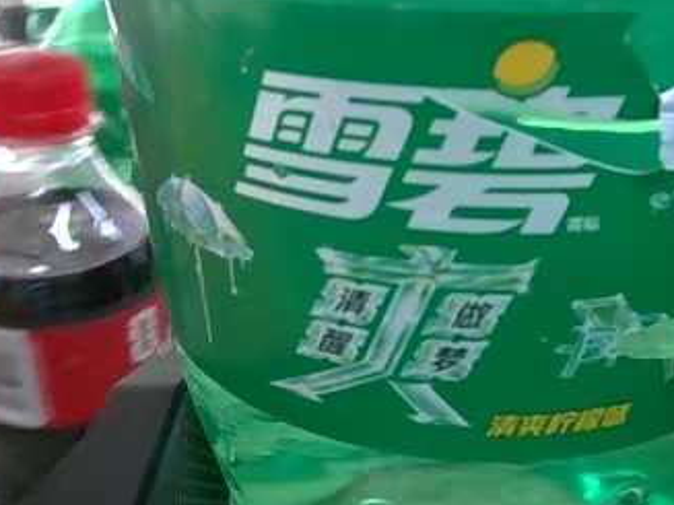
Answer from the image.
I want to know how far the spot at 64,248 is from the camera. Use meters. 0.215m
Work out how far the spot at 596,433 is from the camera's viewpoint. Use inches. 2.4in
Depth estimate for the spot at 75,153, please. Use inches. 8.7in
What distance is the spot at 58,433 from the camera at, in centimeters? 22.6cm
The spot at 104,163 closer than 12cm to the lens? No
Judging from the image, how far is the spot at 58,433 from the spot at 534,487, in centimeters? 19.0cm
